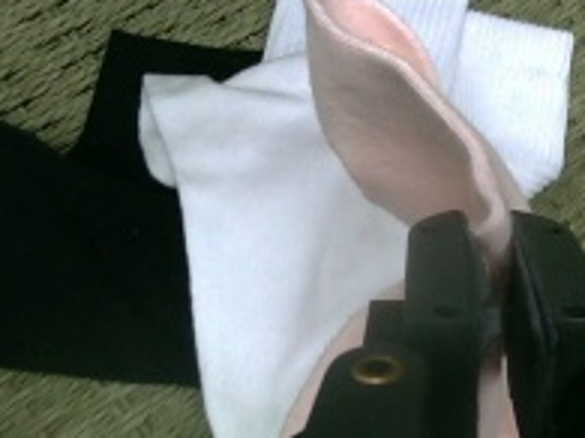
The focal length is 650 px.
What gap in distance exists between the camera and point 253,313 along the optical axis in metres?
0.21

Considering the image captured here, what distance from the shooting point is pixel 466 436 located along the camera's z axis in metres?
0.07

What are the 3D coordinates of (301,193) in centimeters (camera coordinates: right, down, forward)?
(0.4, -0.8, 21.9)

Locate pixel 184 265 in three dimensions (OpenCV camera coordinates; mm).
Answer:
(-34, 15, 223)

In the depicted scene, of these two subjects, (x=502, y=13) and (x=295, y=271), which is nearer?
(x=295, y=271)

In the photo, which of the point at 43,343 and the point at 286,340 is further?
the point at 43,343

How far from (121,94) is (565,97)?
0.17m

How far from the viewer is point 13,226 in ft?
0.74

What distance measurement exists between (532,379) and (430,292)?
17 mm

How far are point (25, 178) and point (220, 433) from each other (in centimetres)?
10.0

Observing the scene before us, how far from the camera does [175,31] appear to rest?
252 mm

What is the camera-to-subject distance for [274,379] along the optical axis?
0.21 meters

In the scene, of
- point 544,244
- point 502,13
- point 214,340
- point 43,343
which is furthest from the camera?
point 502,13

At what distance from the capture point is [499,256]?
100mm

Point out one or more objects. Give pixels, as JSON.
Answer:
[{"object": "pink sock", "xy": [403, 121]}]

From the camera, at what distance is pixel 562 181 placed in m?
0.25

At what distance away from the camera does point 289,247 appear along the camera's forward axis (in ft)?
0.71

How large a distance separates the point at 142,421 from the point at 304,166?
105 mm
